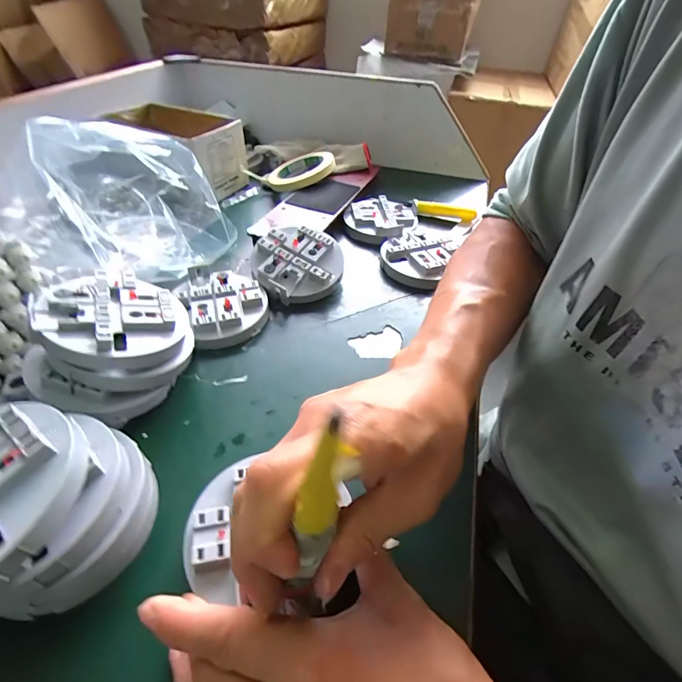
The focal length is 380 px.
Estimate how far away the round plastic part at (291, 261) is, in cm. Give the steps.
Opposite edges: (250, 265), (343, 265)
Physical size ~ 10.4 cm
Size in the image = 343 - 250 = 93 px
Depth = focal length * physical size / size in the image = 380 * 10.4 / 93 = 42.5 cm
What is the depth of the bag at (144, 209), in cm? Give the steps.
Opposite edges: (27, 123), (235, 241)
Physical size ~ 27.8 cm
Size in the image = sqrt((235 - 27)**2 + (241 - 123)**2) = 239 px
Depth = focal length * physical size / size in the image = 380 * 27.8 / 239 = 44.2 cm
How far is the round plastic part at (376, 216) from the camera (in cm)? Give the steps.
Opposite edges: (346, 224), (414, 208)
Physical size ~ 10.0 cm
Size in the image = sqrt((414 - 346)**2 + (224 - 208)**2) = 70 px
Depth = focal length * physical size / size in the image = 380 * 10.0 / 70 = 54.3 cm
